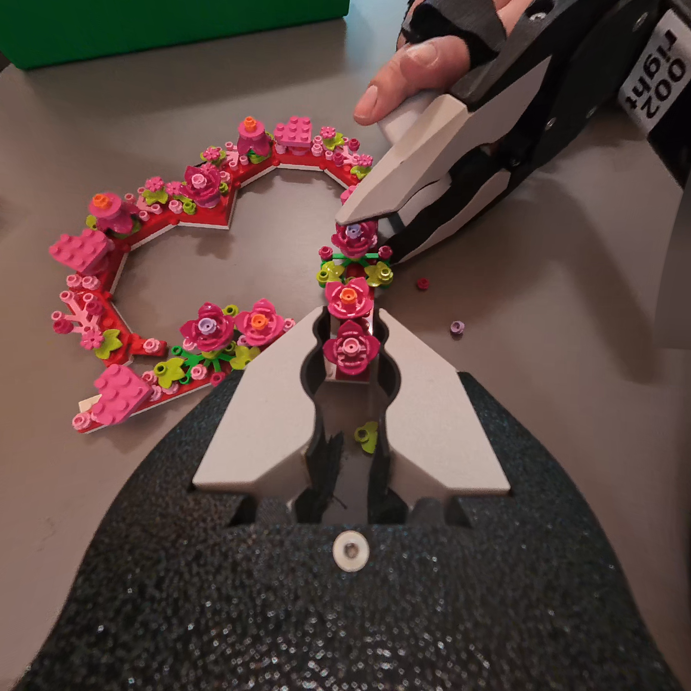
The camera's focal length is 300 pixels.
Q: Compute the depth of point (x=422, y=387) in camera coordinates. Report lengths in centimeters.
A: About 8.9 centimeters.
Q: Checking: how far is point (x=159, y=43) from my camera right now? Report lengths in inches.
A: About 9.2 inches from the camera.
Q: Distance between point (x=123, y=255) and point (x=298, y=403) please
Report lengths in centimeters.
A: Around 16.4 centimeters.
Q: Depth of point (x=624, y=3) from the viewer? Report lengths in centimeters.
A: 11.0 centimeters or so.
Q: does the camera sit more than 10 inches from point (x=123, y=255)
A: no
